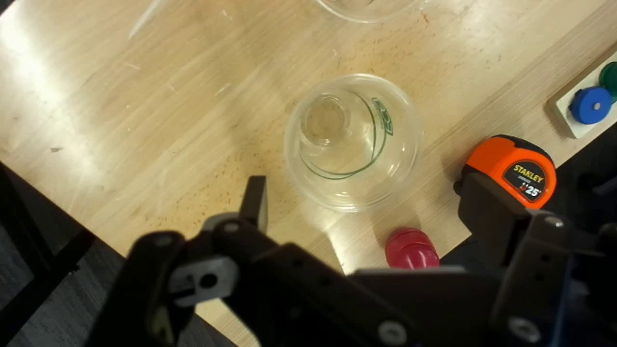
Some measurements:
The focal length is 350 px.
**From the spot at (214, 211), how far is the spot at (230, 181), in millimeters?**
34

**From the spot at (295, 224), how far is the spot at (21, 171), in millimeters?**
258

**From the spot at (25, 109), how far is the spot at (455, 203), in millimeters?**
420

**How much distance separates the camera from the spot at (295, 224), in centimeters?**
36.6

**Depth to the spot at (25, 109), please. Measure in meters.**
0.310

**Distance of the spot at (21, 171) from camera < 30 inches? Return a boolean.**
True

